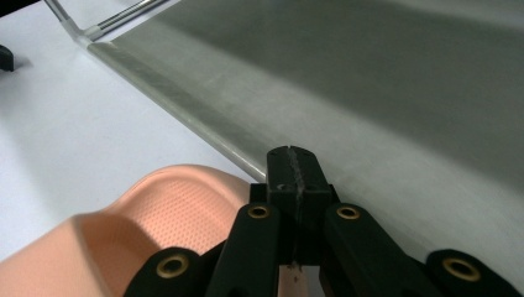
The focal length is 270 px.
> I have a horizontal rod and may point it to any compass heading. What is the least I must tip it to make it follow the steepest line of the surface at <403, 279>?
42 deg.
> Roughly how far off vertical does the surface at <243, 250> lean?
53 deg.
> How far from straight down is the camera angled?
36 deg.
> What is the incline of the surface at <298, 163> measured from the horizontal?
32 deg.
